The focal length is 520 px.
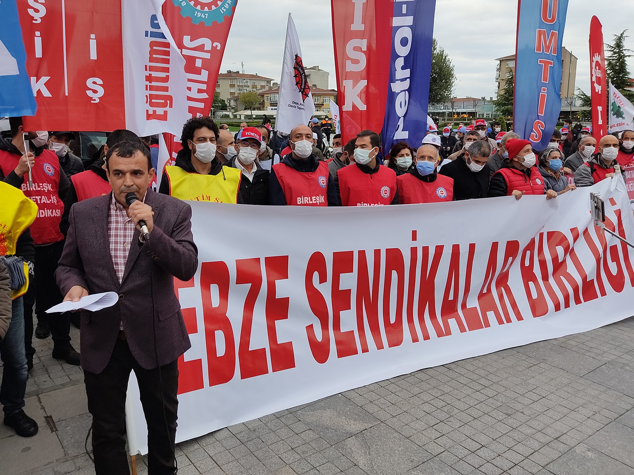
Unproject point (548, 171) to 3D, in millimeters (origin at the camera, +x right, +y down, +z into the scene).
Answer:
(2962, -844, 6695)

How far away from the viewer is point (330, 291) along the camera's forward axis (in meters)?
4.16

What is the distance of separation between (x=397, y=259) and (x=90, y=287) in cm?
271

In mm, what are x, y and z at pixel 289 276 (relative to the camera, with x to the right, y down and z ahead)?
(-207, 296, 3950)

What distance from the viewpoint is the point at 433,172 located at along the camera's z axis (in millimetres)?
5297

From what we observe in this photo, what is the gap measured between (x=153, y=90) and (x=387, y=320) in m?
2.70

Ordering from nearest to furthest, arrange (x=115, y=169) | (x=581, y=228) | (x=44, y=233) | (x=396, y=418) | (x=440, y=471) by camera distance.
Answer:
(x=115, y=169)
(x=440, y=471)
(x=396, y=418)
(x=44, y=233)
(x=581, y=228)

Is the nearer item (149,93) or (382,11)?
(149,93)

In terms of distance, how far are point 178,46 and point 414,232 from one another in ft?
8.27

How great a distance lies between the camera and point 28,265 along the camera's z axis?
11.3 feet

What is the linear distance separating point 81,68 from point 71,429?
8.51 feet

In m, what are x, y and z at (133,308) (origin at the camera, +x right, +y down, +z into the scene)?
(-0.86, 0.33, 2.41)

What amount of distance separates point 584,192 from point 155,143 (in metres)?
6.69

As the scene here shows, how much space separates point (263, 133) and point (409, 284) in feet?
18.5

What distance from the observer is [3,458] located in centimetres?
320

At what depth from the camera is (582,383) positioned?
429cm

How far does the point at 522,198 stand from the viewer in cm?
524

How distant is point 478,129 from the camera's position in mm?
12585

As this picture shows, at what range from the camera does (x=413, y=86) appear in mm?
5230

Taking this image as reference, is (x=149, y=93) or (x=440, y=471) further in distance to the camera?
(x=149, y=93)

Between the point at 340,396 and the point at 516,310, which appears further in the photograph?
the point at 516,310

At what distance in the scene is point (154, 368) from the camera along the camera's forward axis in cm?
250

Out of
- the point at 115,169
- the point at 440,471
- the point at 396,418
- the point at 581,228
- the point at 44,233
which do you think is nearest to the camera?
the point at 115,169
